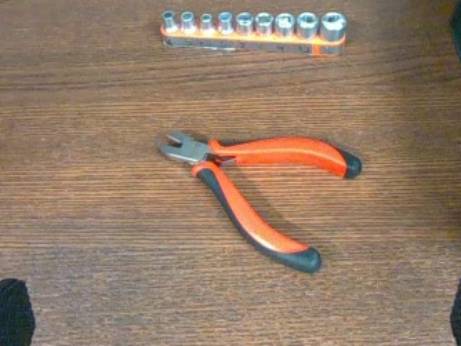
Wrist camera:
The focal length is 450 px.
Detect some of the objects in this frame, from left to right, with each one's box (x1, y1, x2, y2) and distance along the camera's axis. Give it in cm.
- socket set on rail: [161, 11, 346, 55]; 28.3 cm
- red diagonal cutting pliers: [161, 131, 362, 273]; 24.6 cm

